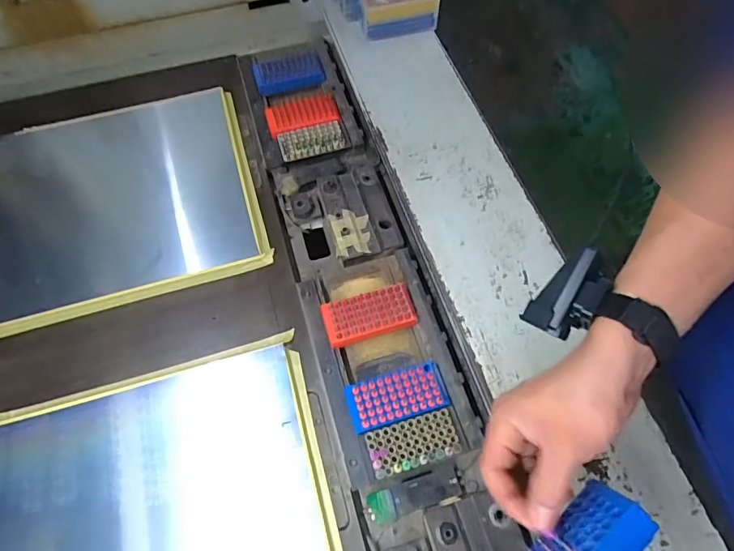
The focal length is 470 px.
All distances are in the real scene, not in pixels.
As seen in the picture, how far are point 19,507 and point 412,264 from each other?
0.532 m

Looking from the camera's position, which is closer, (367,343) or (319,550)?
(319,550)

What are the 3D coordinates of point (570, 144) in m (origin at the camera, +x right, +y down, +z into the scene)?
(0.773, -0.496, 1.768)

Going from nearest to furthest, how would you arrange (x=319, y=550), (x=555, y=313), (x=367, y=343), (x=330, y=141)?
(x=555, y=313) → (x=319, y=550) → (x=367, y=343) → (x=330, y=141)

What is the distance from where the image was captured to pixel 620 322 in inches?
13.06

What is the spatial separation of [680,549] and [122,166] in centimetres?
108.8

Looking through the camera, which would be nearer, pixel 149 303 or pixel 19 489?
pixel 19 489

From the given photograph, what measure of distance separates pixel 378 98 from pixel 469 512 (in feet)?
1.881

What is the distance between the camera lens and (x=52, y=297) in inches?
39.85

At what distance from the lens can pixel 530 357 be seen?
0.527m

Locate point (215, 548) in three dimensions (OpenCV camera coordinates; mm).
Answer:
(-162, 290, 496)

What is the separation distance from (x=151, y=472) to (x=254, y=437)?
4.60 inches

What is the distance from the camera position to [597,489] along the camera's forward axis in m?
0.341

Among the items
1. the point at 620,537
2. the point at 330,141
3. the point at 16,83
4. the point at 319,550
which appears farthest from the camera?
the point at 16,83

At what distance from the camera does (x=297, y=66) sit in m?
0.798

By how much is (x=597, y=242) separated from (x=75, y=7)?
153.5 cm

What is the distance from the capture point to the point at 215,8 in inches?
33.14

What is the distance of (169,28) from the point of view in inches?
33.13

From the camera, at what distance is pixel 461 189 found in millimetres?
635

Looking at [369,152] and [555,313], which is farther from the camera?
[369,152]

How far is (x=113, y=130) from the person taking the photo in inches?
35.75

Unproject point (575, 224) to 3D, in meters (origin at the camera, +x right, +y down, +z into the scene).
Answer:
(0.713, -0.173, 1.592)

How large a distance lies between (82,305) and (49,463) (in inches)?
7.77
